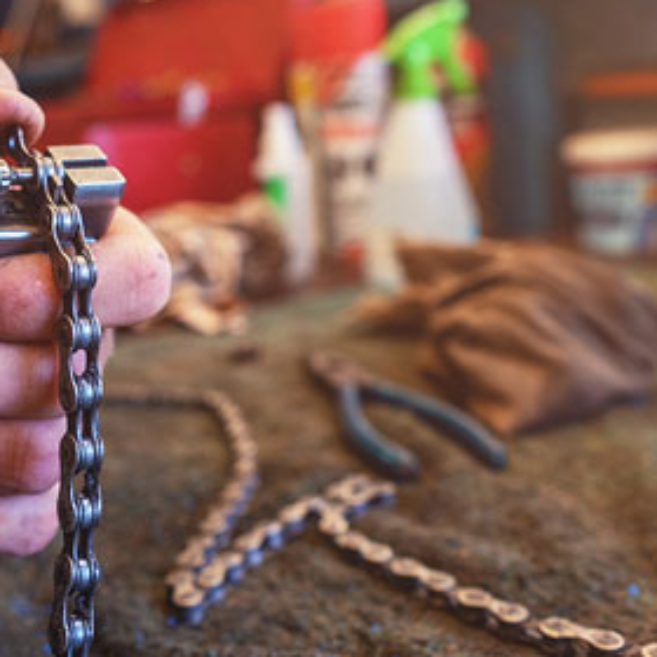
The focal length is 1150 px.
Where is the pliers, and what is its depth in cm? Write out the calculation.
Position in the image: (400, 397)
Endpoints: (306, 367), (505, 463)
Size in the image = sqrt((505 - 306)^2 + (463 - 367)^2) = 221 px
Physical size: about 9.9 cm
Depth = focal length * physical size / size in the image = 1150 * 9.9 / 221 = 51.5 cm
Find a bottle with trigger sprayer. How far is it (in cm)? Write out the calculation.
Position in the image: (421, 146)
Endpoints: (400, 285), (437, 1)
Size in the image = sqrt((437 - 400)^2 + (285 - 1)^2) = 286 px
Physical size: about 20.7 cm
Depth = focal length * physical size / size in the image = 1150 * 20.7 / 286 = 83.2 cm
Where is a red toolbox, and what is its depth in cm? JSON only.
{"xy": [186, 85], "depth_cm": 91.3}
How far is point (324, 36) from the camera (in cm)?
88.7
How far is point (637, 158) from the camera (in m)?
0.855
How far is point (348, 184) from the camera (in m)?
0.885
